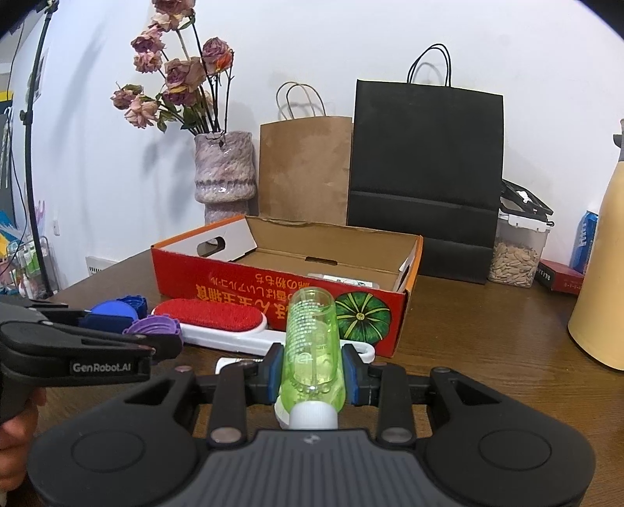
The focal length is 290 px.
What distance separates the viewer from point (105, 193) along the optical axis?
845 millimetres

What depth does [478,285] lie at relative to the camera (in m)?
0.433

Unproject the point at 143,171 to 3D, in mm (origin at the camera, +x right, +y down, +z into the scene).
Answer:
(-532, -344, 748)

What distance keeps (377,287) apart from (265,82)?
520 millimetres

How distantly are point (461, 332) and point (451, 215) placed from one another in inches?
8.24

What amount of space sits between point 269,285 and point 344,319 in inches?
3.21

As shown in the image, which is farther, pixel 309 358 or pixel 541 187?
pixel 541 187

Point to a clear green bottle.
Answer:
(310, 343)

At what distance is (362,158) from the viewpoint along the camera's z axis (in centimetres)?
44.5

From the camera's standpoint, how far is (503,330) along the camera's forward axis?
1.009 ft

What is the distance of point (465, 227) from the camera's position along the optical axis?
0.421m

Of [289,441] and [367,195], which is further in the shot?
[367,195]

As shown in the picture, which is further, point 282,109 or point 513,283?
point 282,109

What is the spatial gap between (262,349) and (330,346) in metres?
0.136

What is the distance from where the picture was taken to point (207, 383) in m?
0.087

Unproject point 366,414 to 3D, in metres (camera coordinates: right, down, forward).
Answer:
(0.040, 0.100, 0.201)

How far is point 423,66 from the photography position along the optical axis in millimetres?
427

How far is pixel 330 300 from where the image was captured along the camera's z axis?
0.565 ft
